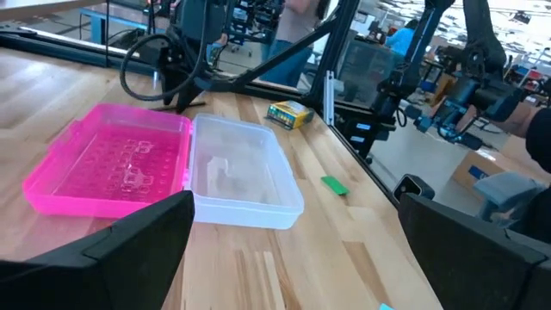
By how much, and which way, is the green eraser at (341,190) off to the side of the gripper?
8.9 cm to the right, roughly.
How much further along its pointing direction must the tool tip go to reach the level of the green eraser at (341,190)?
Approx. 30.1 cm.
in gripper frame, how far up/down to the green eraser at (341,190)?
It's 14.4 cm down.
